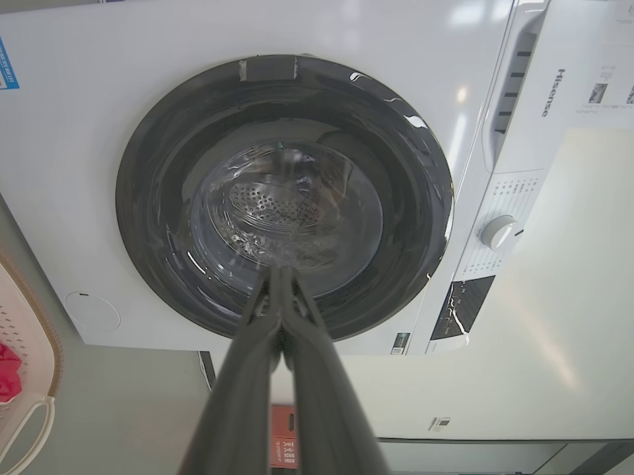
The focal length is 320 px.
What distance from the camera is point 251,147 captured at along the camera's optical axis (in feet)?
1.494

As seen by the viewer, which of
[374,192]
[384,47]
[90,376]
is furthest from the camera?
[90,376]

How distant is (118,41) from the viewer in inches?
14.90

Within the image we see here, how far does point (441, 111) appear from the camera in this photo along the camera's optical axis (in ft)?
1.470

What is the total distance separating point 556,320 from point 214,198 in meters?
1.437

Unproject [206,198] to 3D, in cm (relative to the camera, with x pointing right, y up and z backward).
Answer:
(-17.3, 6.1, -50.2)

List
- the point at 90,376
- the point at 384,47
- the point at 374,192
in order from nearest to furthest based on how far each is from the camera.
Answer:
the point at 384,47 → the point at 374,192 → the point at 90,376

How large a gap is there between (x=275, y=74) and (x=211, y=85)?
0.078 meters

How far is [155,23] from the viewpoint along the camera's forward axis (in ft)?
1.220

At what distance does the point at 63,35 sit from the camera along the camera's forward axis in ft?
1.220

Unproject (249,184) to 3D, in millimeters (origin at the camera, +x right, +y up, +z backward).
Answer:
(-105, 83, -511)

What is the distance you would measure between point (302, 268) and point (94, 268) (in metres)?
0.384

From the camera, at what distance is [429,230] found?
50.6cm

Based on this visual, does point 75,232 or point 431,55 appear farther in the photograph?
point 75,232

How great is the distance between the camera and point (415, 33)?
1.300 ft

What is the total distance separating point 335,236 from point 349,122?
201mm

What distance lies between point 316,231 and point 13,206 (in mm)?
510

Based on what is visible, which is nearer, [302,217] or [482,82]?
[482,82]

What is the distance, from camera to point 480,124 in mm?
465

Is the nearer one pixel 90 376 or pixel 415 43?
pixel 415 43

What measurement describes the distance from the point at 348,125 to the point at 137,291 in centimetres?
48.2

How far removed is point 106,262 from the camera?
0.550 metres

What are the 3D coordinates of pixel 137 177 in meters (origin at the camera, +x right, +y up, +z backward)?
(-0.252, 0.085, -0.440)
